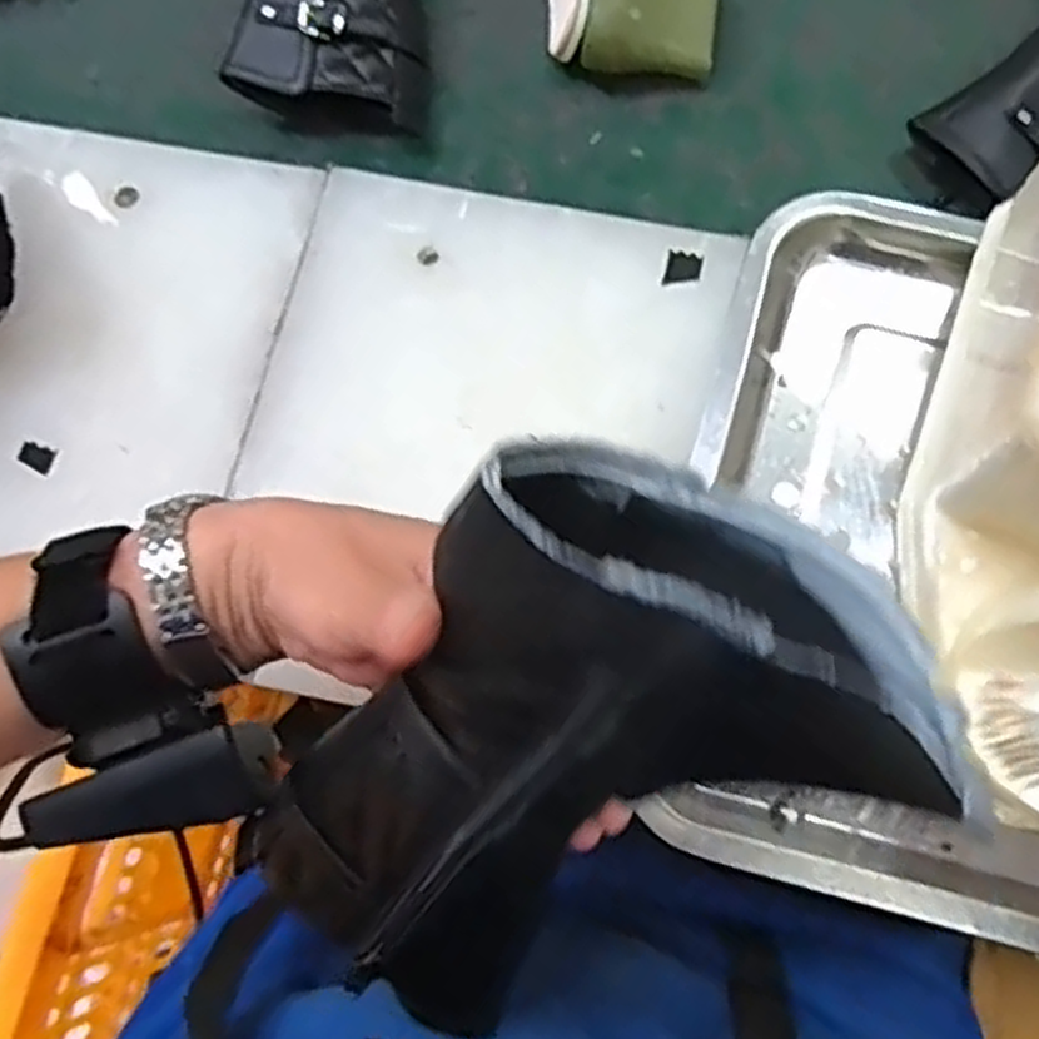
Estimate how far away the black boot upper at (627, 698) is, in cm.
26.1
